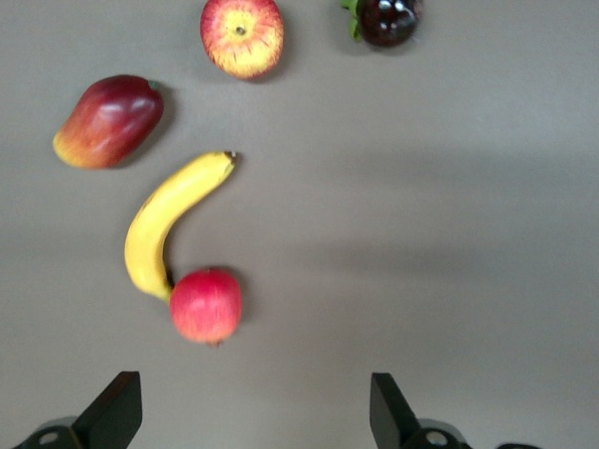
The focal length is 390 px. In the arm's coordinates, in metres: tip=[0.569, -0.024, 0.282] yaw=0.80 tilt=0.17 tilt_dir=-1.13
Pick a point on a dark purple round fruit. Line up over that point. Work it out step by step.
Dark purple round fruit: pixel (388, 18)
Going straight down, the gripper lands at: (286, 238)
Gap right in the image ≈ 0.092 m
Gap up in the image ≈ 0.204 m
Image right, in the arm's axes = (cos(yaw), sin(yaw)) = (cos(0.80), sin(0.80)) = (0.697, 0.717)
Image up, in the arm's axes = (-sin(yaw), cos(yaw)) = (-0.717, 0.697)
Move = gap right × image right + gap up × image up = 0.092 × (0.697, 0.717) + 0.204 × (-0.717, 0.697) = (-0.082, 0.208) m
Target = tip + move = (0.569, -0.024) + (-0.082, 0.208) = (0.487, 0.184) m
Length of the move = √((-0.082)² + 0.208²) = 0.224 m
Lined up to begin with (within 0.02 m)? 0.224 ≥ 0.02, so no
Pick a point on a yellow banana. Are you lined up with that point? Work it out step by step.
Yellow banana: pixel (167, 222)
Going straight down, the gripper lands at: (286, 238)
Gap right in the image ≈ -0.123 m
Gap up in the image ≈ 0.026 m
Image right, in the arm's axes = (cos(yaw), sin(yaw)) = (cos(0.80), sin(0.80)) = (0.697, 0.717)
Image up, in the arm's axes = (-sin(yaw), cos(yaw)) = (-0.717, 0.697)
Move = gap right × image right + gap up × image up = -0.123 × (0.697, 0.717) + 0.026 × (-0.717, 0.697) = (-0.104, -0.070) m
Target = tip + move = (0.569, -0.024) + (-0.104, -0.070) = (0.465, -0.094) m
Length of the move = √((-0.104)² + (-0.070)²) = 0.125 m
Lined up (within 0.02 m)? 0.125 ≥ 0.02, so no
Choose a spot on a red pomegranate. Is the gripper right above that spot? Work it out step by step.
Red pomegranate: pixel (207, 305)
Going straight down, the gripper lands at: (286, 238)
Gap right in the image ≈ -0.078 m
Gap up in the image ≈ -0.055 m
Image right, in the arm's axes = (cos(yaw), sin(yaw)) = (cos(0.80), sin(0.80)) = (0.697, 0.717)
Image up, in the arm's axes = (-sin(yaw), cos(yaw)) = (-0.717, 0.697)
Move = gap right × image right + gap up × image up = -0.078 × (0.697, 0.717) + (-0.055) × (-0.717, 0.697) = (-0.015, -0.094) m
Target = tip + move = (0.569, -0.024) + (-0.015, -0.094) = (0.554, -0.118) m
Length of the move = √((-0.015)² + (-0.094)²) = 0.095 m
Lined up (within 0.02 m)? 0.095 ≥ 0.02, so no
